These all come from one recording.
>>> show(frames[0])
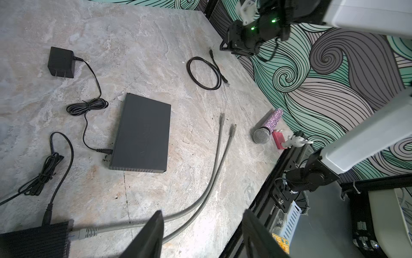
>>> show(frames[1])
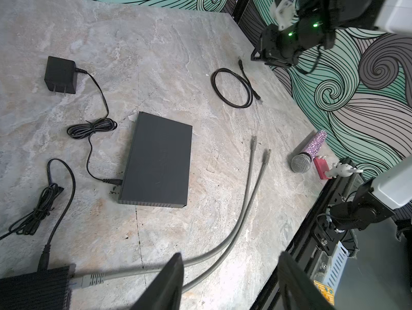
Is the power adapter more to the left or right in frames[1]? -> left
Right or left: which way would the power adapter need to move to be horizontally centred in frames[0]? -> right
